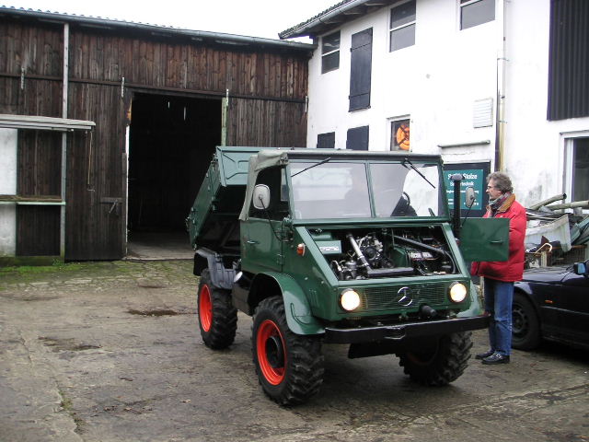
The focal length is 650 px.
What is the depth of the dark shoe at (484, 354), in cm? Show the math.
Opposite edges: (475, 358), (494, 352)
Physical size parallel to the image plane ≈ 19.7 cm
Size in the image = √((494 − 475)² + (358 − 352)²) = 20 px
Distance = focal length × physical size / size in the image = 650 × 19.7 / 20 = 640.2 cm
